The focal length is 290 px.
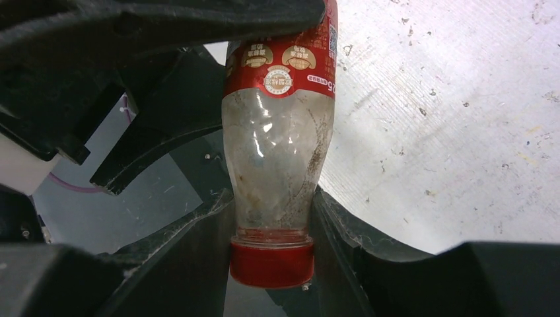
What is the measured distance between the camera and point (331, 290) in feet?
0.305

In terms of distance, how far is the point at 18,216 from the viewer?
130 mm

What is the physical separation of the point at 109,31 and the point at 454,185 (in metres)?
0.356

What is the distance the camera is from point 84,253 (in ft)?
0.122

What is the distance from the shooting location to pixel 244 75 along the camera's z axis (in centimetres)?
12.4

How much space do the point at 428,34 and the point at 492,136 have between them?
0.449ft

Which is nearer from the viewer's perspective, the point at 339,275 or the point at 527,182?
the point at 339,275

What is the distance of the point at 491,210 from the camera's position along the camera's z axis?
0.313 meters

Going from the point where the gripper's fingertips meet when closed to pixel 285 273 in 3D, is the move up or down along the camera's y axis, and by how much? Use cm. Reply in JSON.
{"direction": "down", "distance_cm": 2.8}

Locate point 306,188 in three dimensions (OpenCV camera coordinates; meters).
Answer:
(0.012, 0.013, 0.123)

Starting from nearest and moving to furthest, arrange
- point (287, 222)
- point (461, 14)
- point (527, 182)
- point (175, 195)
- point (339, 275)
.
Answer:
1. point (339, 275)
2. point (287, 222)
3. point (527, 182)
4. point (461, 14)
5. point (175, 195)

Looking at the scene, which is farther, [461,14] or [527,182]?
[461,14]

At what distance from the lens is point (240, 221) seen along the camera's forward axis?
0.419 ft

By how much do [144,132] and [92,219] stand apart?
1.690 ft

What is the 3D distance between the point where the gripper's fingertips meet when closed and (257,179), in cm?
3.0

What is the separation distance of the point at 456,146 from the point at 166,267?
353mm

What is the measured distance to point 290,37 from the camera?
0.397 feet

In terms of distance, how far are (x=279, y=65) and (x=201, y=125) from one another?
0.068 meters

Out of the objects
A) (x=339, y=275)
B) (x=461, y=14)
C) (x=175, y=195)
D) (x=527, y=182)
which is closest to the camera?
(x=339, y=275)

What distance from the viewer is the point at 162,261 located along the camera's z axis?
56 mm

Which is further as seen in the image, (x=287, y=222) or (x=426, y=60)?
(x=426, y=60)

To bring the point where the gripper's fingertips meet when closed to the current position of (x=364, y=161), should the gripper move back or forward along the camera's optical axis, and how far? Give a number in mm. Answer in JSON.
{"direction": "forward", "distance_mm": 215}

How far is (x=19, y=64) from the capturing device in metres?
0.074

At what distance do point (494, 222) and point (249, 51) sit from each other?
1.097 ft

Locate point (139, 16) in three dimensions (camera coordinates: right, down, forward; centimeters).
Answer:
(-4.2, -4.3, 8.6)

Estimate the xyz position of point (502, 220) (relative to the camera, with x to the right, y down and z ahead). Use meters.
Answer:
(0.245, 0.068, 0.309)

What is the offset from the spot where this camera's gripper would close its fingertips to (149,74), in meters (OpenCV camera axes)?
(-0.068, -0.065, 0.009)
